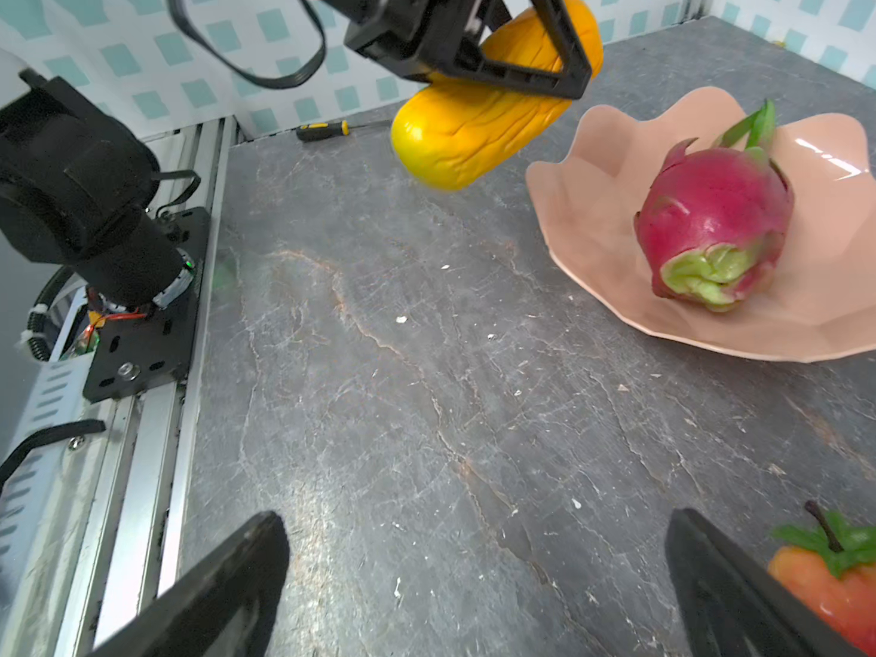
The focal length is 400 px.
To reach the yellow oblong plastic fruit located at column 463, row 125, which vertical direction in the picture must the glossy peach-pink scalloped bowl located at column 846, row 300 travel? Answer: up
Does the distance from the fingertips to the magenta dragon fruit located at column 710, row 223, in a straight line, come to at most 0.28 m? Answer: yes
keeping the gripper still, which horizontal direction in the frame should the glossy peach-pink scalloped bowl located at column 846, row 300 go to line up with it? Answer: left
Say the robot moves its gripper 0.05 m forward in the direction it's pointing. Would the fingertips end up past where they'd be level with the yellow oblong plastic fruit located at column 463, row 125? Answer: no
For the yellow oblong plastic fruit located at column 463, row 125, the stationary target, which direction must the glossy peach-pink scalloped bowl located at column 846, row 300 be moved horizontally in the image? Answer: left
